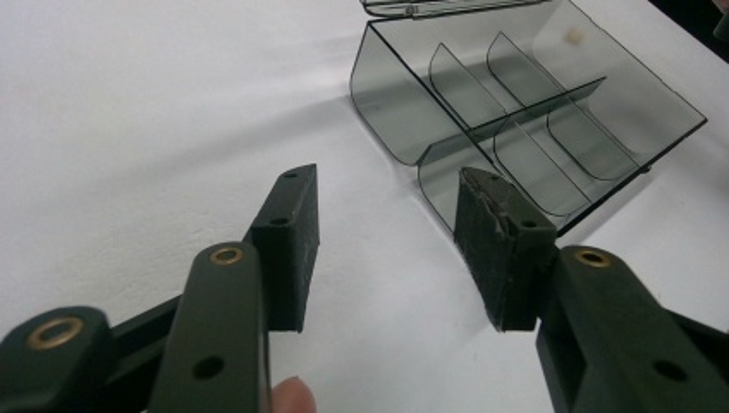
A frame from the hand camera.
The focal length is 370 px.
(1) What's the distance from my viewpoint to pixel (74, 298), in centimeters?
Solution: About 11.9 cm.
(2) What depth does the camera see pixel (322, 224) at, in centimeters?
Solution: About 16.0 cm.
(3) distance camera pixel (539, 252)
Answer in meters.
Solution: About 0.077 m.
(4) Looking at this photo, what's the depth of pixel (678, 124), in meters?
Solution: About 0.234 m.
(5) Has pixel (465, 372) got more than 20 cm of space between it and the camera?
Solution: No.
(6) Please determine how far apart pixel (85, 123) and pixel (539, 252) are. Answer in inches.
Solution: About 6.8 in.
